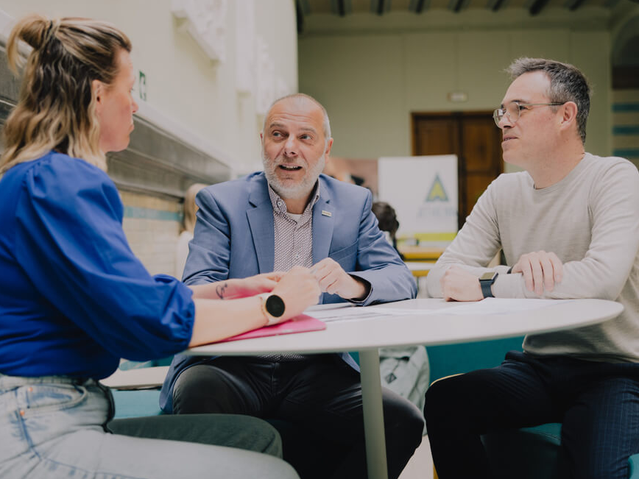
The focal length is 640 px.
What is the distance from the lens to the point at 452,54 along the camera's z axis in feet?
44.9

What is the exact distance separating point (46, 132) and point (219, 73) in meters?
4.71

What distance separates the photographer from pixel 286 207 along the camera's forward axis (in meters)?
1.99

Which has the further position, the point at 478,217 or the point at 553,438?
the point at 478,217

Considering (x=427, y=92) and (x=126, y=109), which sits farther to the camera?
(x=427, y=92)

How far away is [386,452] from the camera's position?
1.62 m

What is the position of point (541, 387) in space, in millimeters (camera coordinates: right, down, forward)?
(576, 384, 1696)

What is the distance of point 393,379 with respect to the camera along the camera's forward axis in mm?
2966

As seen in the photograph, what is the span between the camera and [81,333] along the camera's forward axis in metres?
1.07

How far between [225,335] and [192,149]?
10.5 ft

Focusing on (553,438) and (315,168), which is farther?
(315,168)

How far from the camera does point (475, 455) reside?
1660mm

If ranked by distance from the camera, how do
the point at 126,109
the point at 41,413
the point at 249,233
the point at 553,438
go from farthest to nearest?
1. the point at 249,233
2. the point at 553,438
3. the point at 126,109
4. the point at 41,413

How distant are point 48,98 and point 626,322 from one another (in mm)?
1454

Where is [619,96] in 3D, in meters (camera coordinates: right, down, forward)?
(6.11, -2.93, 13.29)

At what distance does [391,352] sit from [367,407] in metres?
1.64

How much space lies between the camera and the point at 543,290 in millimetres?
1611

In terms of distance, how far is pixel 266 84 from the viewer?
7.96 metres

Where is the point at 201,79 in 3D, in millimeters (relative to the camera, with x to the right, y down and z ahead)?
(-908, -1227, 4899)

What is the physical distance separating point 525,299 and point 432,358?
167 cm

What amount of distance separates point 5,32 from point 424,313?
1392mm

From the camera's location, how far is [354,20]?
13.7 metres

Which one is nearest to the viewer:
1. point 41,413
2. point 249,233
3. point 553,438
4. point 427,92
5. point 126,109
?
point 41,413
